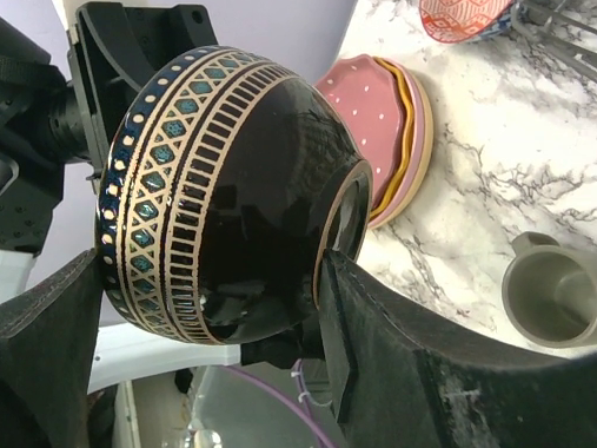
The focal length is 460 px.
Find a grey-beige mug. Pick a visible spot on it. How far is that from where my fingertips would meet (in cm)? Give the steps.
Where the fingertips would meet: at (218, 260), depth ≈ 14.9 cm
Grey-beige mug: at (556, 285), depth ≈ 33.8 cm
Forward = object depth - fingertip depth = 33.8 - 14.9 = 18.9 cm
Right of the fingertips ≈ 24.3 cm
Down from the fingertips ≈ 4.4 cm
Distance = √(forward² + right² + down²) = √(18.9² + 24.3² + 4.4²) = 31.1 cm
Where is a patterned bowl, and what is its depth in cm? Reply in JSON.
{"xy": [237, 176], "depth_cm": 12.3}
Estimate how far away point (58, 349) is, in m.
0.107
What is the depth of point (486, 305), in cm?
40.3
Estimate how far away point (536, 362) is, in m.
0.059
